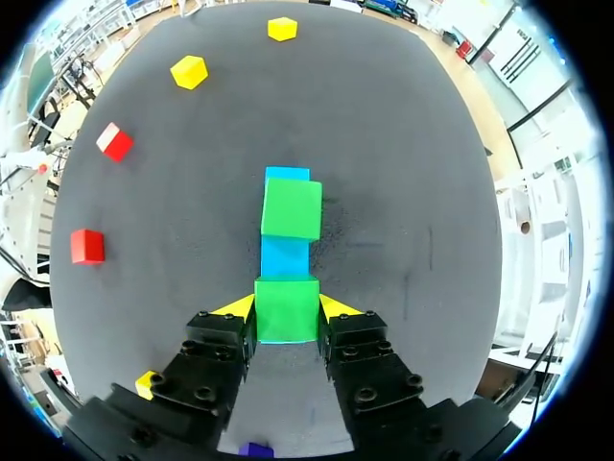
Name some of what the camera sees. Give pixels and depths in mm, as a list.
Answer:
- green cube [286,322]: 92 mm

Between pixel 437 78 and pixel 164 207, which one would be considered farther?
pixel 437 78

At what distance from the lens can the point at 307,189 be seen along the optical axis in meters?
0.102

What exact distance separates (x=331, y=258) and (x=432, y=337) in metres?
0.146

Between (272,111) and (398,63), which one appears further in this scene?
(398,63)

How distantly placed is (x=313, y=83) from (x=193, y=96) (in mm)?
137

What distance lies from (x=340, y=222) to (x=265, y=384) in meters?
0.155

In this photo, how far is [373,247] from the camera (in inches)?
6.34

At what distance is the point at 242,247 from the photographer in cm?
15.3

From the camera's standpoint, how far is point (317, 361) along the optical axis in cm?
14.0

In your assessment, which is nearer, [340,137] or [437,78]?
[340,137]

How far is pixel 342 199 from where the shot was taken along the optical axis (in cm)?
16.6

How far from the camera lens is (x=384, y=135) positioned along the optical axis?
7.20 inches

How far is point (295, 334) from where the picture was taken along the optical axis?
3.56 inches

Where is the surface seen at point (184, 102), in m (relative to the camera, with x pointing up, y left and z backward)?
(0.137, 0.123, -0.174)

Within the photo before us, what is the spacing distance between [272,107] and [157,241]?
16.7 centimetres

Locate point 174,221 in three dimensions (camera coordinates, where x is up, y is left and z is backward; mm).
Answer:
(2, 102, -151)

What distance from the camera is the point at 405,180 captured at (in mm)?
175
